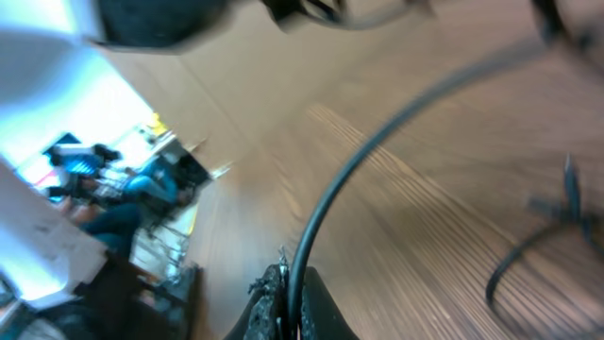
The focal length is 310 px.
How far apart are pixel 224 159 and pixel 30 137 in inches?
148.14

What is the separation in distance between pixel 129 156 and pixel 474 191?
13.842 feet

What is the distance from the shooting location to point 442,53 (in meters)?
0.606

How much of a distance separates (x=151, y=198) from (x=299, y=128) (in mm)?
3542

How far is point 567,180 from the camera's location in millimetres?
261

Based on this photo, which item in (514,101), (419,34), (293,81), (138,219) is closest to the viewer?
(514,101)

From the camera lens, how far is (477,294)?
9.36 inches

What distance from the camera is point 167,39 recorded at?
17.1cm

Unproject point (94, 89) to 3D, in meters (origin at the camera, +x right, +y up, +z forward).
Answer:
(-2.355, 0.915, 3.490)

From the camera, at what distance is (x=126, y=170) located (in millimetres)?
3815

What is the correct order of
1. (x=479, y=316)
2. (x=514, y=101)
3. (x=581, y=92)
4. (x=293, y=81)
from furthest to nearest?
(x=293, y=81), (x=514, y=101), (x=581, y=92), (x=479, y=316)

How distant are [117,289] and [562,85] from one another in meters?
0.549

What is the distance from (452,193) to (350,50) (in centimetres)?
65.2

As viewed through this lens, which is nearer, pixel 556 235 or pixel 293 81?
pixel 556 235

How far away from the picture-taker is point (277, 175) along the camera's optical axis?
0.643 m

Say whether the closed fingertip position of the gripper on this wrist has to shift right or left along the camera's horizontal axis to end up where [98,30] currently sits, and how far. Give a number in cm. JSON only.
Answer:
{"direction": "left", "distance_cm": 11.2}

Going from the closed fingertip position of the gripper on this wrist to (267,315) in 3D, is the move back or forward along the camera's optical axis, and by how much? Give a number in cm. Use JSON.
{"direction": "back", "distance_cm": 3.3}

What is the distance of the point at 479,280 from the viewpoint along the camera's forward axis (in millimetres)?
244

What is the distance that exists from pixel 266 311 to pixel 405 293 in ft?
0.812

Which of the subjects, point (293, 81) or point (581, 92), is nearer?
point (581, 92)

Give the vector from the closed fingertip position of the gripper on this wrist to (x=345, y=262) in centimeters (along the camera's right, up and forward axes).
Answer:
(5.2, -7.0, 25.0)

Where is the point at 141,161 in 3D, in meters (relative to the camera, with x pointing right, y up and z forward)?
(-2.017, 0.087, 3.878)

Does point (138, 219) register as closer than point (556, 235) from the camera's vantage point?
No

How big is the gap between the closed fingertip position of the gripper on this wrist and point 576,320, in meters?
0.209

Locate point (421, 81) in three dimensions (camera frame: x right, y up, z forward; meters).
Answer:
(0.226, 0.162, 0.567)

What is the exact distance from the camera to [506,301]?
8.74 inches

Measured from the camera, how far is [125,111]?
3.644 meters
